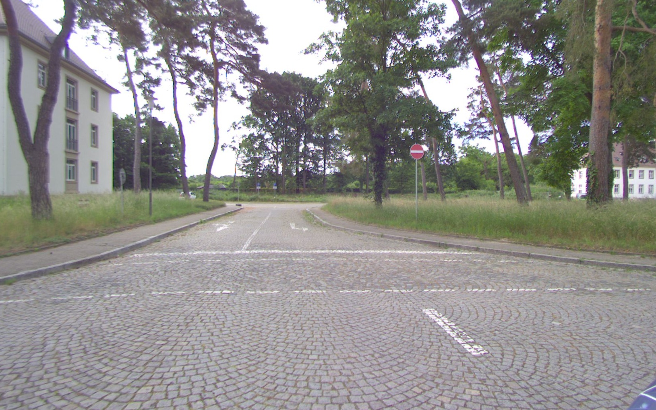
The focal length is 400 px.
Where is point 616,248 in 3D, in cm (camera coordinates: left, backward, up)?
(-750, -1035, -109)

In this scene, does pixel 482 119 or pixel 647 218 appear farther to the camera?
pixel 482 119

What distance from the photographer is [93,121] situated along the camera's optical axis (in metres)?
40.0

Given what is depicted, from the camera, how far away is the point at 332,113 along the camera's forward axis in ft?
68.4

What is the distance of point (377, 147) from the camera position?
20.9 meters

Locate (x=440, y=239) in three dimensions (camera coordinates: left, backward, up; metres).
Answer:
(-3.59, -12.74, -1.06)

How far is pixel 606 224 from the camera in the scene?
1129 cm

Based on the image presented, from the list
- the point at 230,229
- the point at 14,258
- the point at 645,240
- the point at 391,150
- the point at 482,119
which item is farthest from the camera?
the point at 482,119

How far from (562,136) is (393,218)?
397 inches

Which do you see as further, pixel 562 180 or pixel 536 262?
pixel 562 180

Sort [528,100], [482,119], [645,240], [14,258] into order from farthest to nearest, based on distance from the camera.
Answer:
1. [482,119]
2. [528,100]
3. [645,240]
4. [14,258]

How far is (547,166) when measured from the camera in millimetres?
22806

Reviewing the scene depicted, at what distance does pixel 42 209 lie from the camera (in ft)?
41.6

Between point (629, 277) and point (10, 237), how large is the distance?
46.2 ft

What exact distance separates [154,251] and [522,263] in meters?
9.13

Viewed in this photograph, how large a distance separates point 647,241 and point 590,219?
1.45 metres

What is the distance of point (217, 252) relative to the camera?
1010cm

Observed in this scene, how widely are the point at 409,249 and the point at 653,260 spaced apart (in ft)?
18.4

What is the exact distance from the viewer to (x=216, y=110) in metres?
34.7

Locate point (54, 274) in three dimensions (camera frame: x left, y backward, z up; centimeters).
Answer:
(516, -763, -127)

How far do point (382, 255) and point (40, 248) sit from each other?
8346mm

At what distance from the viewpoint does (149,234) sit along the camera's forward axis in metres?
13.3

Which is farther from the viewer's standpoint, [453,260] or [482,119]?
[482,119]
